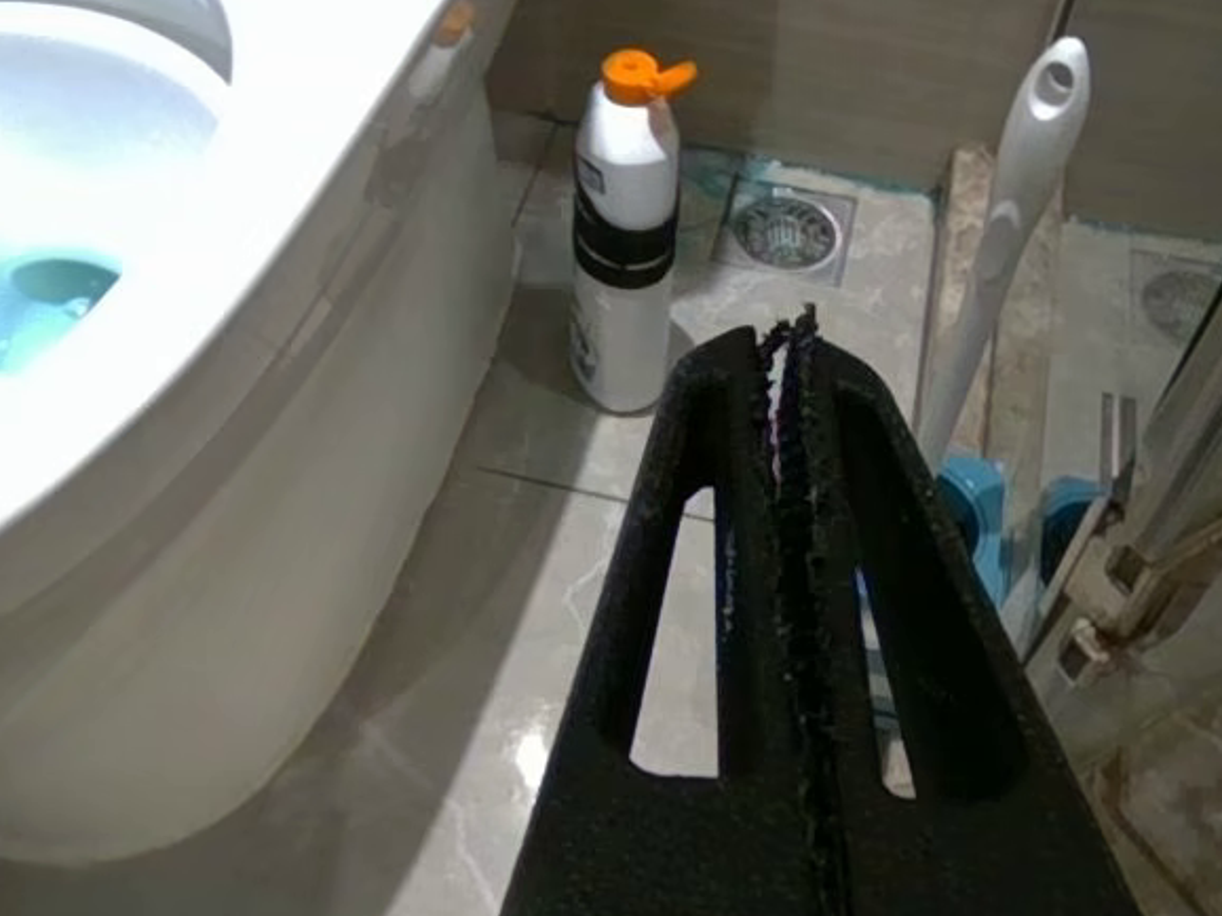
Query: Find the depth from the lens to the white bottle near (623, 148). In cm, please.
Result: 78.0
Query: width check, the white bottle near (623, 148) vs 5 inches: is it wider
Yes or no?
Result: no
